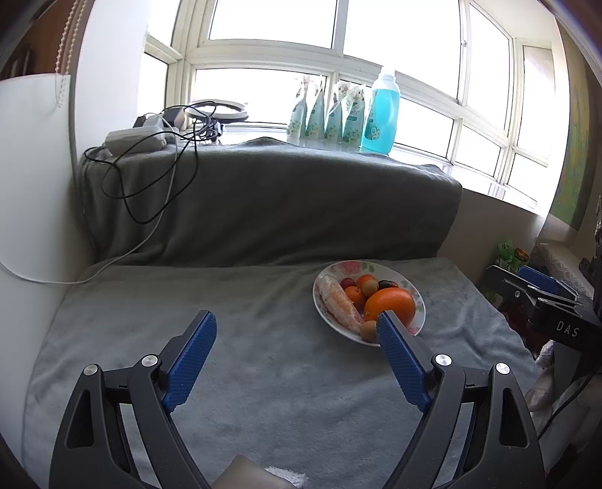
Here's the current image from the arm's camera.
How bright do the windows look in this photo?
Very bright and overexposed
Depth of the spot at <117, 207> from the viewer, in inches? Tell me briefly.
Roughly 12.7 inches.
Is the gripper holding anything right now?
No, its jaws are open and there is nothing between them.
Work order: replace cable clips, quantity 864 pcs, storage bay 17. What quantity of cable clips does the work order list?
864 pcs
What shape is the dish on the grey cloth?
The dish is round.
Which one is farther, camera-wise: the spot at <187, 216> or the spot at <388, 322>? Answer in a sentence.
It would be the spot at <187, 216>.
Please identify which of the plate at <339, 269> and the spot at <373, 145> is nearest the camera. Tell me briefly.
the plate at <339, 269>
